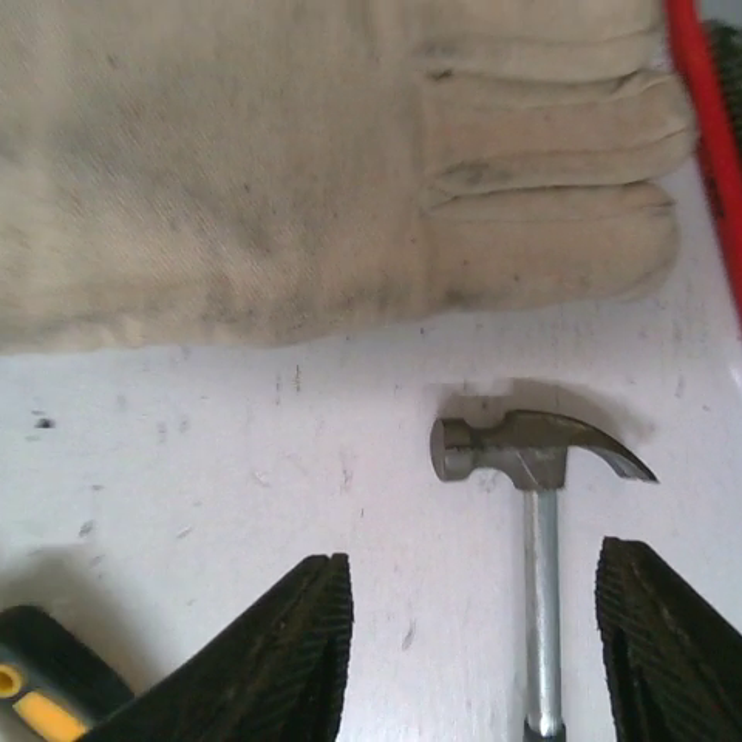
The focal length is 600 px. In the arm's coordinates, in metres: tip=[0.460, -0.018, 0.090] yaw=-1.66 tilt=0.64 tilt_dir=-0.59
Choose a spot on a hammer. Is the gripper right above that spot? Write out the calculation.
Hammer: at (527, 447)
Going straight down, the gripper lands at: (378, 508)
Offset right in the picture ≈ 0.039 m
Offset up in the picture ≈ 0.017 m
Picture right, in the arm's axes = (cos(yaw), sin(yaw)) = (cos(-1.66), sin(-1.66)) = (-0.089, -0.996)
Picture up, in the arm's axes = (-sin(yaw), cos(yaw)) = (0.996, -0.089)
Move = offset right · picture right + offset up · picture up = 0.039 · (-0.089, -0.996) + 0.017 · (0.996, -0.089) = (0.013, -0.040) m
Goal = tip + move = (0.460, -0.018) + (0.013, -0.040) = (0.473, -0.058) m
Distance to move = √(0.013² + (-0.040)²) = 0.042 m
Lined up (within 0.02 m)? 0.042 ≥ 0.02, so no
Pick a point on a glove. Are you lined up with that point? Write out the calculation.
Glove: at (201, 170)
Going straight down, the gripper lands at: (378, 508)
Offset right in the picture ≈ -0.047 m
Offset up in the picture ≈ 0.083 m
Picture right, in the arm's axes = (cos(yaw), sin(yaw)) = (cos(-1.66), sin(-1.66)) = (-0.089, -0.996)
Picture up, in the arm's axes = (-sin(yaw), cos(yaw)) = (0.996, -0.089)
Move = offset right · picture right + offset up · picture up = -0.047 · (-0.089, -0.996) + 0.083 · (0.996, -0.089) = (0.087, 0.039) m
Goal = tip + move = (0.460, -0.018) + (0.087, 0.039) = (0.547, 0.021) m
Distance to move = √(0.087² + 0.039²) = 0.095 m
Lined up (within 0.02 m)? 0.095 ≥ 0.02, so no
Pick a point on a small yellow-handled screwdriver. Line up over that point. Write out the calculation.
Small yellow-handled screwdriver: at (33, 668)
Going straight down, the gripper lands at: (378, 508)
Offset right in the picture ≈ -0.078 m
Offset up in the picture ≈ -0.028 m
Picture right, in the arm's axes = (cos(yaw), sin(yaw)) = (cos(-1.66), sin(-1.66)) = (-0.089, -0.996)
Picture up, in the arm's axes = (-sin(yaw), cos(yaw)) = (0.996, -0.089)
Move = offset right · picture right + offset up · picture up = -0.078 · (-0.089, -0.996) + (-0.028) · (0.996, -0.089) = (-0.021, 0.080) m
Goal = tip + move = (0.460, -0.018) + (-0.021, 0.080) = (0.439, 0.062) m
Distance to move = √((-0.021)² + 0.080²) = 0.083 m
Already lined up (within 0.02 m)? 0.083 ≥ 0.02, so no
